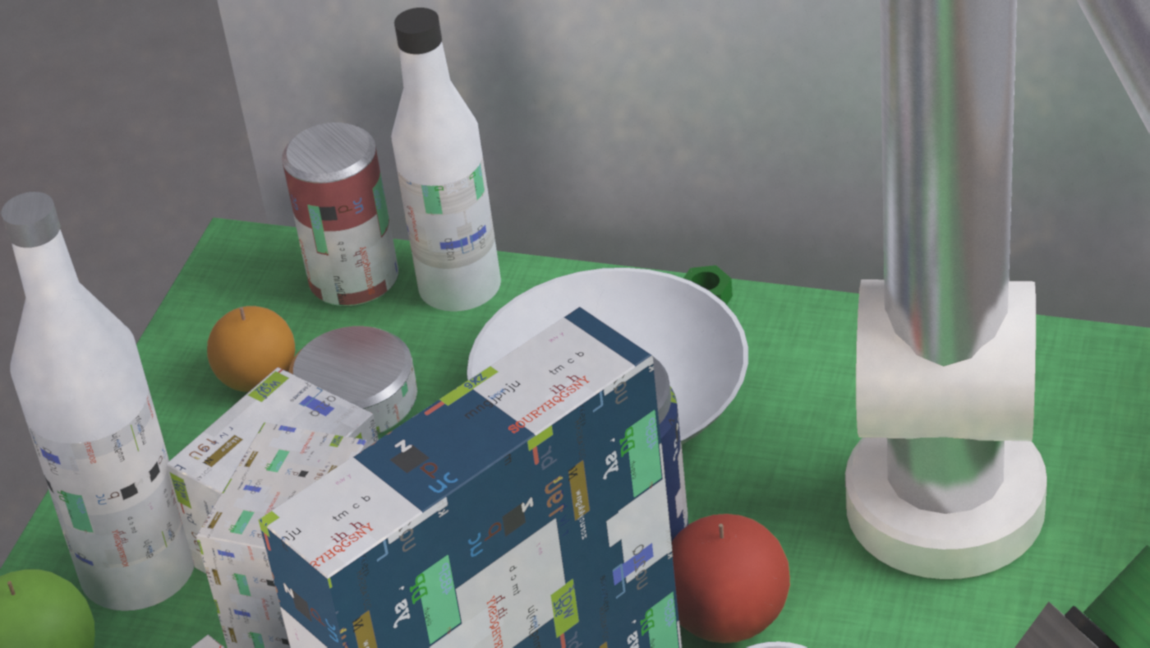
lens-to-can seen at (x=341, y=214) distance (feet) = 5.7
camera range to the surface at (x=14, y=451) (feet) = 9.3
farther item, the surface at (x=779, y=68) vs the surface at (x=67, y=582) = surface at (x=779, y=68)
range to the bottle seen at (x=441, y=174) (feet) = 5.6
